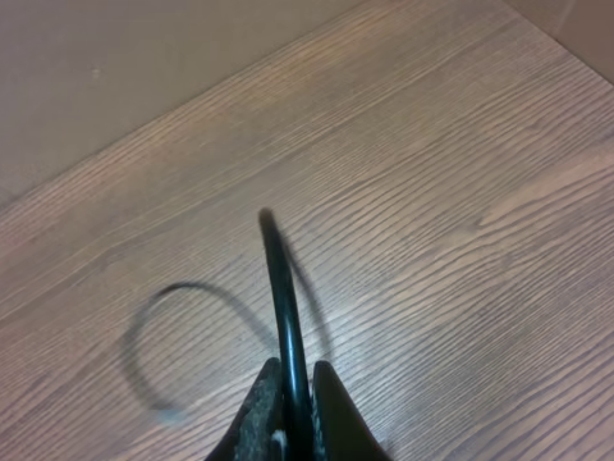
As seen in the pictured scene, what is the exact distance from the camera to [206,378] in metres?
0.447

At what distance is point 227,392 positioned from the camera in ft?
1.440

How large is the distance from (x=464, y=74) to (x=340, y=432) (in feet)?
1.919

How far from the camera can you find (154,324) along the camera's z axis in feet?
1.573

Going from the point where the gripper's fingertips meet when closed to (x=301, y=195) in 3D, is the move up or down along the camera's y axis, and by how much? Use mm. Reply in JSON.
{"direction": "up", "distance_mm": 78}

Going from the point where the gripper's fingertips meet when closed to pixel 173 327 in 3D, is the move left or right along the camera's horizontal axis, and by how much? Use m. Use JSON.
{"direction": "left", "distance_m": 0.153}

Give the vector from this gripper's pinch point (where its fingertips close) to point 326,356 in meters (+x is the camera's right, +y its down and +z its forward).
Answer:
(0.021, 0.099, 0.344)

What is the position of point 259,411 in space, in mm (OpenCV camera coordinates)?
(-8, 30, 69)

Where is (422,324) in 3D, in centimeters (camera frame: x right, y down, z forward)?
(12.2, 9.9, 43.8)

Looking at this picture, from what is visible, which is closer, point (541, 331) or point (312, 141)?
point (541, 331)

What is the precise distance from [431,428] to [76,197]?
52.3 cm

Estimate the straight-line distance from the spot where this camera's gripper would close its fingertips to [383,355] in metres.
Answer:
0.359

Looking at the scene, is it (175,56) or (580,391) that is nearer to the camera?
(580,391)

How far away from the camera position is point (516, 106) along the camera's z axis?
0.524 m

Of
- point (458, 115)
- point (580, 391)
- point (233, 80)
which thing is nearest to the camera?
point (580, 391)

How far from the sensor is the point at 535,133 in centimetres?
50.6

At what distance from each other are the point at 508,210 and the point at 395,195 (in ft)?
0.421

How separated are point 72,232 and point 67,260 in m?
0.039

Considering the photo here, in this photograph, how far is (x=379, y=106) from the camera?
21.79 inches

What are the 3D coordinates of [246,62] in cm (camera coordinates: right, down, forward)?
(-8.9, -24.8, 60.9)

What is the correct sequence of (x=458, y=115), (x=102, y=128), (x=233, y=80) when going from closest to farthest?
(x=458, y=115), (x=102, y=128), (x=233, y=80)

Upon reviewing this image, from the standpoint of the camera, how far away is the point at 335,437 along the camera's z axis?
61 millimetres

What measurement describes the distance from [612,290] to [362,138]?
323 millimetres

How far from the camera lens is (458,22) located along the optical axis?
59.1 cm

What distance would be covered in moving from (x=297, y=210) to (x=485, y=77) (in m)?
0.309

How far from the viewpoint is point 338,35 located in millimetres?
613
